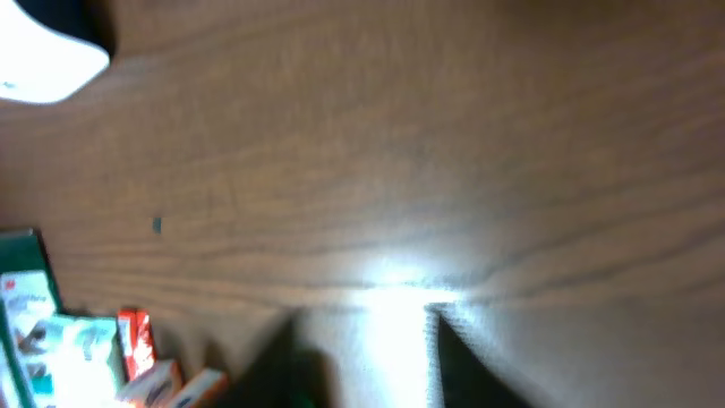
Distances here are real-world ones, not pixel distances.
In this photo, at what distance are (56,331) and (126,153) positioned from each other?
0.695ft

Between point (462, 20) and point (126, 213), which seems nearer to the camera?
point (462, 20)

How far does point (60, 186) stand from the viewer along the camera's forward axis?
329 mm

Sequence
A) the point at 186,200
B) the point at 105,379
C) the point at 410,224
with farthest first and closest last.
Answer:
1. the point at 105,379
2. the point at 186,200
3. the point at 410,224

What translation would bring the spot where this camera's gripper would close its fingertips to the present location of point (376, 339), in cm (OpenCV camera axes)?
(1.2, 6.1, 16.1)

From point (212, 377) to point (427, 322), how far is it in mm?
186

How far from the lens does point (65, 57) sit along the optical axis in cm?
24.0

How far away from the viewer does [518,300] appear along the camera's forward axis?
0.22 metres

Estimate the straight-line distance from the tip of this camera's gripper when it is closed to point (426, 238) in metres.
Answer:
0.14

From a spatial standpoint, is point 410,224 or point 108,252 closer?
point 410,224

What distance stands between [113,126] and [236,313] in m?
0.18

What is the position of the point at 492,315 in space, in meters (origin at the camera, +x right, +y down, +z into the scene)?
(0.082, 0.070, 0.225)

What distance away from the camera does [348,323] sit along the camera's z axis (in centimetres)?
26.1

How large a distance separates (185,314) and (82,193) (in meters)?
0.14

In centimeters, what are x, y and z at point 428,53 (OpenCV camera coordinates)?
(3.9, -8.3, 20.4)

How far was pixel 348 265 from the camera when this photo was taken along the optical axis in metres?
0.25

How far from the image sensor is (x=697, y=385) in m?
0.20

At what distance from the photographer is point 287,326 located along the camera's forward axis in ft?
0.92

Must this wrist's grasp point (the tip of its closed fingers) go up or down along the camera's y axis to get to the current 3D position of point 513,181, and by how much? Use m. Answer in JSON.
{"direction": "up", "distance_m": 0.046}

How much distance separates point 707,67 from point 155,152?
13.32 inches

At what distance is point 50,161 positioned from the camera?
1.070 ft

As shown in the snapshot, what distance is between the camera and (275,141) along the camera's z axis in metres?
0.25

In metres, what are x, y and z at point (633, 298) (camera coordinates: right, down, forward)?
(0.149, 0.052, 0.197)

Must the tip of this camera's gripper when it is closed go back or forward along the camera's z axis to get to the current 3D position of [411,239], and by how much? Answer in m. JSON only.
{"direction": "forward", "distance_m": 0.137}

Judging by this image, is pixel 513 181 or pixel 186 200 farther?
pixel 186 200

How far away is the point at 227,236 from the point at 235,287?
0.04 m

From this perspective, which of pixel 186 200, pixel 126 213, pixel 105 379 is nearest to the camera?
pixel 186 200
